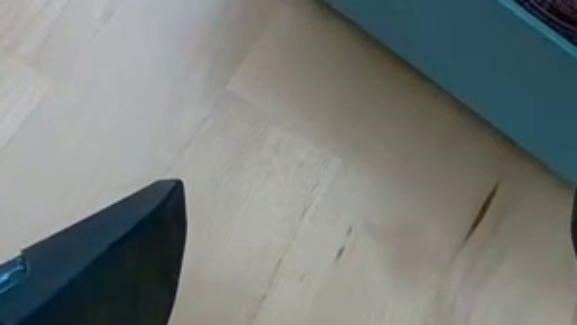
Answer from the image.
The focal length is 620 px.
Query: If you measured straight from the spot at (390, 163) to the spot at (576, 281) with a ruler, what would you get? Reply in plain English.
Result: About 3.0 in, straight-line.
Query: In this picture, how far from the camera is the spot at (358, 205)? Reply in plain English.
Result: It's about 8.2 in away.
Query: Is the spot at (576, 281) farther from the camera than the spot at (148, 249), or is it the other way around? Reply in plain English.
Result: I'd go with the spot at (576, 281).
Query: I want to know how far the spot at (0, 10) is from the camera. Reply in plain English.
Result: It's about 7.9 in away.
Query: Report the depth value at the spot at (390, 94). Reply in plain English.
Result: Estimated at 8.7 in.
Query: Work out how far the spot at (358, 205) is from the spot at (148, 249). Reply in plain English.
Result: That's roughly 4.9 in.
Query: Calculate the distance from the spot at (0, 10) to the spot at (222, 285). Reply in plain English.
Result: ~4.5 in
